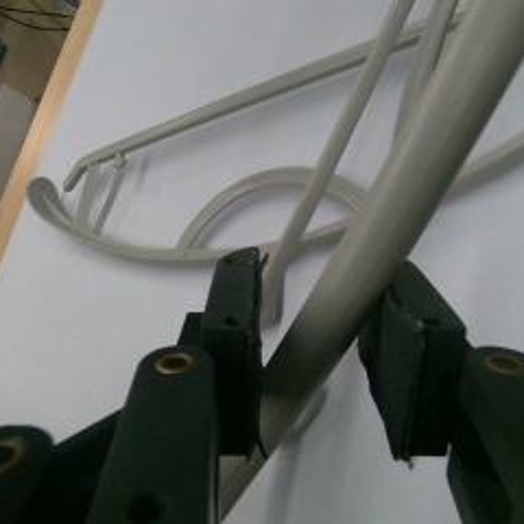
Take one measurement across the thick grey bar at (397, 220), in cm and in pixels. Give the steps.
True span ~ 1.1 cm
Opposite edges: (366, 203), (419, 232)
Span in the image = sqrt((419 - 366)**2 + (232 - 203)**2) = 60 px
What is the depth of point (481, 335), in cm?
17.6
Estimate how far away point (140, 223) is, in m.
0.311
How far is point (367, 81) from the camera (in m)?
0.232
